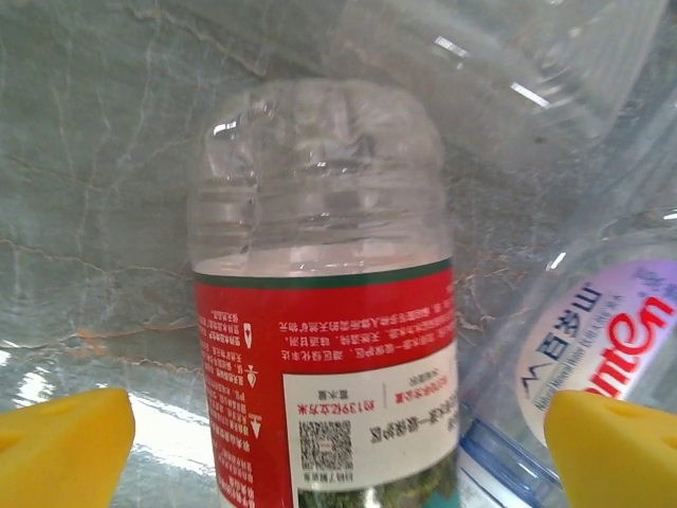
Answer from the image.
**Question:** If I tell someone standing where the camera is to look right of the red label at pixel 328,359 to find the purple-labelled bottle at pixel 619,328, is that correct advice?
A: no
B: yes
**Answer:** B

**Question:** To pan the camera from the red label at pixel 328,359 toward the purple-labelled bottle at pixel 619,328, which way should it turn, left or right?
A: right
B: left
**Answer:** A

